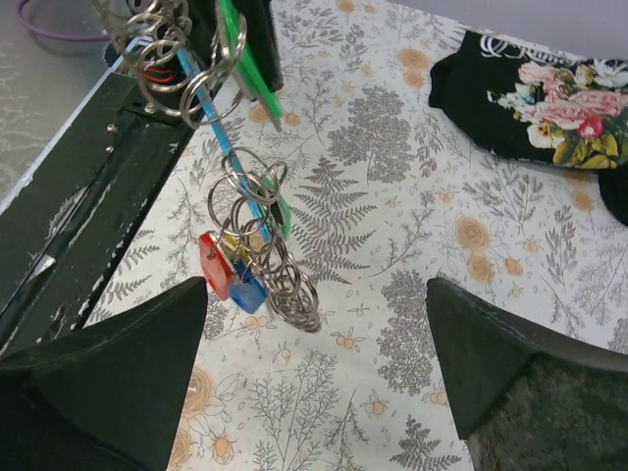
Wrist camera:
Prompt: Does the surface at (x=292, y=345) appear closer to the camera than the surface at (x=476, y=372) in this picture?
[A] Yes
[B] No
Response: B

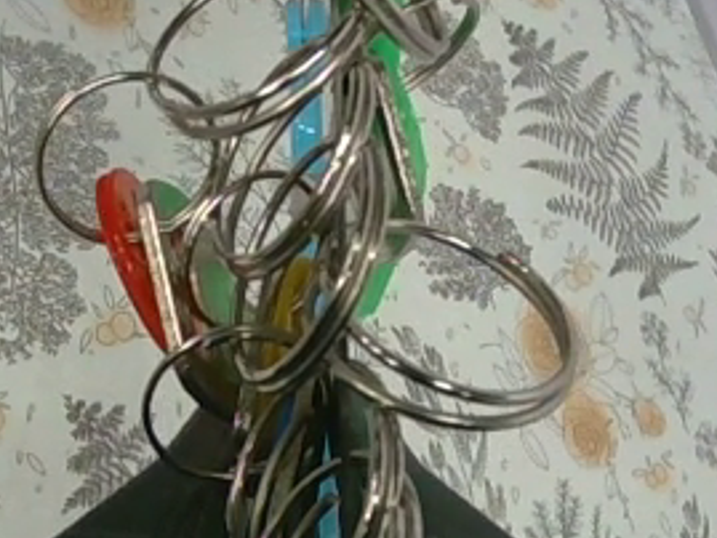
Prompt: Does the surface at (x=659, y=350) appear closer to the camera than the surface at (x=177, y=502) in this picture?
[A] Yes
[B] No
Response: B

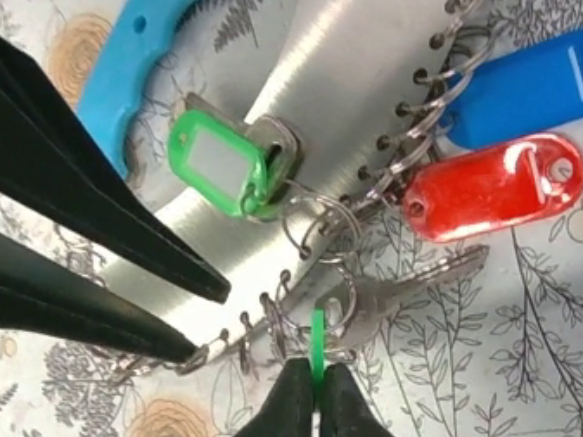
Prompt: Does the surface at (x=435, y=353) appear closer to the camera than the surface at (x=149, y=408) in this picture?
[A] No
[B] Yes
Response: B

